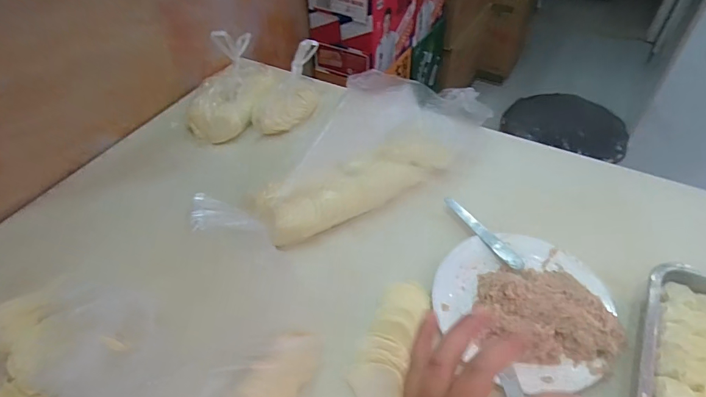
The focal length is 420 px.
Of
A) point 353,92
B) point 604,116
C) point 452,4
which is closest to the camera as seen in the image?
point 353,92

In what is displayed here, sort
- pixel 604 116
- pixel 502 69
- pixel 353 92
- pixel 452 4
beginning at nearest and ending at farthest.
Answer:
pixel 353 92 < pixel 604 116 < pixel 452 4 < pixel 502 69

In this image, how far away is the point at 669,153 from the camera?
5.023 ft

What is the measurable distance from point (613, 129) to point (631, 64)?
1661 mm

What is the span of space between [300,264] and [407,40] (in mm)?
997

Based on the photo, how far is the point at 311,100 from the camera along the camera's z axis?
87.9cm

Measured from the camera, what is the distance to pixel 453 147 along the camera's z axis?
0.734m

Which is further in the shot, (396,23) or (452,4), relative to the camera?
(452,4)

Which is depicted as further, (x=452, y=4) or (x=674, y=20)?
(x=674, y=20)

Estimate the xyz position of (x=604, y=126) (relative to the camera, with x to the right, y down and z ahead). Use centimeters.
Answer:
(63.2, -18.1, 105.1)

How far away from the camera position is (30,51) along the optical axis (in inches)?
27.28

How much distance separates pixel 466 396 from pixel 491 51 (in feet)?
6.886

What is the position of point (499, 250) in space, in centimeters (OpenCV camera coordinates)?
(21.1, 7.5, 60.3)

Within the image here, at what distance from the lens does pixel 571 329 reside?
0.505 metres

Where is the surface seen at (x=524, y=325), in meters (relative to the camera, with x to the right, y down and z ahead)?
(0.204, 0.152, 0.498)

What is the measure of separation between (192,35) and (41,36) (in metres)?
0.287

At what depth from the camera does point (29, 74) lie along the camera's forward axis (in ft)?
2.301

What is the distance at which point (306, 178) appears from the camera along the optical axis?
639 mm

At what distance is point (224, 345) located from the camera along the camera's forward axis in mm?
515

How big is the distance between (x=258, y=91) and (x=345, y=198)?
33.6 centimetres

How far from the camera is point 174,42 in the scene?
902 mm

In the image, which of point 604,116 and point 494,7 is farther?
point 494,7

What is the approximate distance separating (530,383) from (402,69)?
1130 millimetres
